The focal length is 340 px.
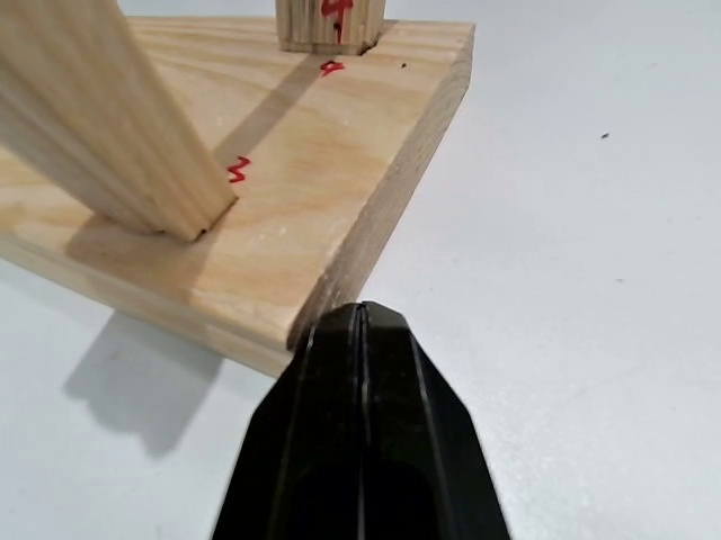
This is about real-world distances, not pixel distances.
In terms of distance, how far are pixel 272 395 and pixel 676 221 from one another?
13.4cm

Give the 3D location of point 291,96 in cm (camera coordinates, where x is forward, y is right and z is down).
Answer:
(13.1, -2.6, -7.4)

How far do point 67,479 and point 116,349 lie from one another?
3.7 cm

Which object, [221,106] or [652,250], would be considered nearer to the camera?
[652,250]

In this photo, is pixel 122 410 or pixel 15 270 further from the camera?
pixel 15 270

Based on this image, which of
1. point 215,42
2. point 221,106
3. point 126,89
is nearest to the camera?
point 126,89

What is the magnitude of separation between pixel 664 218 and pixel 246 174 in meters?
0.135

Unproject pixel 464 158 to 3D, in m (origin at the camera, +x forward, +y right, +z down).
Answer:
(0.137, 0.042, -0.053)

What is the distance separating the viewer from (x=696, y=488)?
74 millimetres

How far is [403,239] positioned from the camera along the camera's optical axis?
0.390 ft

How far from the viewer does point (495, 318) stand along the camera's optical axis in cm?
10.0

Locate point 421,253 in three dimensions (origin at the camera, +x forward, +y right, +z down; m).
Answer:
(0.114, 0.021, -0.012)

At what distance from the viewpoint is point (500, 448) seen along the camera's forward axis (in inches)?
3.29

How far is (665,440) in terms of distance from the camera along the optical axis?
0.262 ft

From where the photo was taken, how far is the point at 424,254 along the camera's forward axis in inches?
4.49

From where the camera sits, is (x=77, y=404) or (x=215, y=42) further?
(x=215, y=42)

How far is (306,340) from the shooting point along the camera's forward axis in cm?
7.7

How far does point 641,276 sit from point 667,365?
0.090 ft

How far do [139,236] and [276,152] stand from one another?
4.8cm

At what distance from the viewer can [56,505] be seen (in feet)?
0.283

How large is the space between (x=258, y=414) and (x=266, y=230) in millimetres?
47

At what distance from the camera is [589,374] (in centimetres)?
8.9

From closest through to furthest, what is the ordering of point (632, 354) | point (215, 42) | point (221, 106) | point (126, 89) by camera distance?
point (126, 89) → point (632, 354) → point (221, 106) → point (215, 42)
